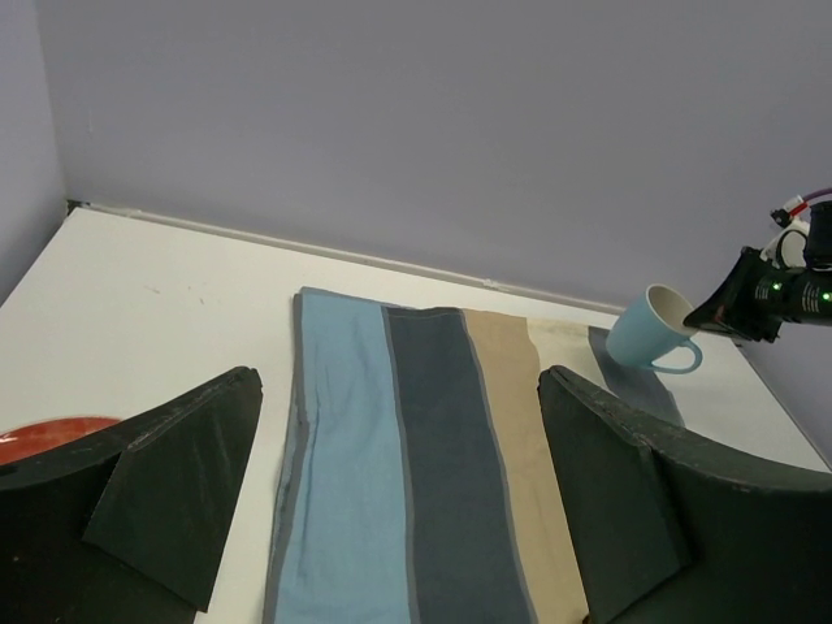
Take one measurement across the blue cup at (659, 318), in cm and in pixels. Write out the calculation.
Real size ≈ 11.6 cm
Opposite edges: (651, 369), (665, 287)
Apparent size = √((665 - 651)² + (369 - 287)²) = 83 px
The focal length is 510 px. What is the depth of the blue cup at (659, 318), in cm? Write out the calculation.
Distance from the camera = focal length · real size / apparent size = 510 · 11.6 / 83 = 71.3 cm
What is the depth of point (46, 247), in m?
0.59
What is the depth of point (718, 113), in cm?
68.4
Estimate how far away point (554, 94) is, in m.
0.65
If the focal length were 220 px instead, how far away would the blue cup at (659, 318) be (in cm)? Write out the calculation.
Distance from the camera = focal length · real size / apparent size = 220 · 11.6 / 83 = 30.7 cm
